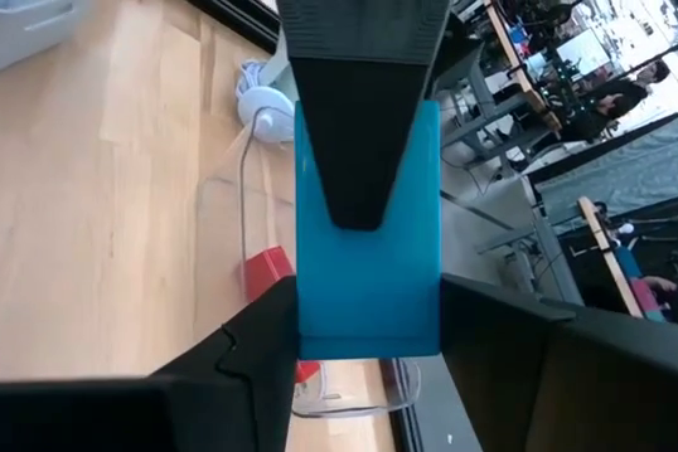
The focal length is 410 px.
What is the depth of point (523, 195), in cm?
383.2
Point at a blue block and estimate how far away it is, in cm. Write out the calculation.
Pixel: (368, 271)
Edge pixels: (296, 231), (440, 229)
Size in the image = √((440 - 296)² + (231 - 229)²) = 144 px
True size ≈ 3.4 cm
Depth = focal length · true size / size in the image = 410 · 3.4 / 144 = 9.7 cm
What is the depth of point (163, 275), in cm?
34.1
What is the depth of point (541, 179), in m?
3.78
